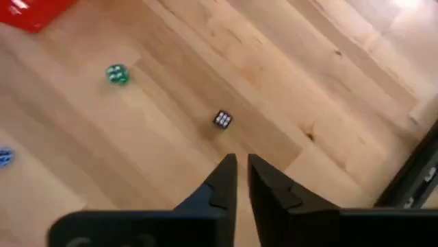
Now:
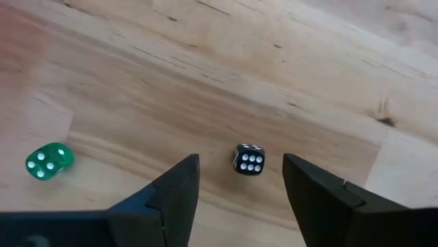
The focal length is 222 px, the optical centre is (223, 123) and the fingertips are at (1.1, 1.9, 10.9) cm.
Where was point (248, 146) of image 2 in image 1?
[225, 110]
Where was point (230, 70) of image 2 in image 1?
[232, 71]
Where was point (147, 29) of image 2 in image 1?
[199, 34]
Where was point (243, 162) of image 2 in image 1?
[218, 116]
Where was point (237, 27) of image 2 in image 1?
[244, 51]
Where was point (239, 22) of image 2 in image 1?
[246, 49]
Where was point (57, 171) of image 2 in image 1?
[118, 82]
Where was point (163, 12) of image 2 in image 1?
[210, 29]
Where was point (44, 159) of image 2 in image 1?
[118, 70]
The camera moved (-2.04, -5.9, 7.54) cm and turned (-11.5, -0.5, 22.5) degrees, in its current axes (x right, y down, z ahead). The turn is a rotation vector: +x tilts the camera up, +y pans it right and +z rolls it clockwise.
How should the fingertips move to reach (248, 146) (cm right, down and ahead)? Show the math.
Same point in image 1: (225, 110)
Lens distortion: small
Without the rotation = (225, 110) rotated by (11.5, 0.5, -22.5) degrees = (213, 65)
Parallax in y = 65 − 146 = -81 px
Pixels from centre = 65 − 123 = -58 px
Depth = (focal length × move down − pixels from centre × move ahead) / parallax = (222 × (-5.9) − (-58) × 7.54) / (-81) = (-1309.8 − (-437.32)) / (-81) = -872.48 / (-81) = 10.8 cm
Right of the camera = (x − centre x) × depth / focal length = (248 − 223) × 10.8 / 222 = 1.2 cm
Down from the camera = (y − centre y) × depth / focal length = (146 − 123) × 10.8 / 222 = 1.1 cm
From the fingertips = (right, down, depth) − fingertips = (1.2, 1.1, 10.8) − (1.1, 1.9, 10.9) = (0.1, -0.8, -0.1) cm
If I closed now, would that point be between the fingertips? yes
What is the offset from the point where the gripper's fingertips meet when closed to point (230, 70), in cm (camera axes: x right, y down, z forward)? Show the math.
Same point in image 1: (232, 71)
Lens distortion: small
Without the rotation = (232, 71) rotated by (11.5, 0.5, -22.5) degrees = (203, 22)
Parallax in y = 22 − 70 = -48 px
Pixels from centre = 22 − 123 = -101 px
Depth = (focal length × move down − pixels from centre × move ahead) / parallax = (222 × (-5.9) − (-101) × 7.54) / (-48) = (-1309.8 − (-761.54)) / (-48) = -548.26 / (-48) = 11.4 cm
Right of the camera = (x − centre x) × depth / focal length = (230 − 223) × 11.4 / 222 = 0.4 cm
Down from the camera = (y − centre y) × depth / focal length = (70 − 123) × 11.4 / 222 = -2.7 cm
From the fingertips = (right, down, depth) − fingertips = (0.4, -2.7, 11.4) − (1.1, 1.9, 10.9) = (-0.7, -4.6, 0.5) cm
If I closed now, would that point be between the fingertips? no
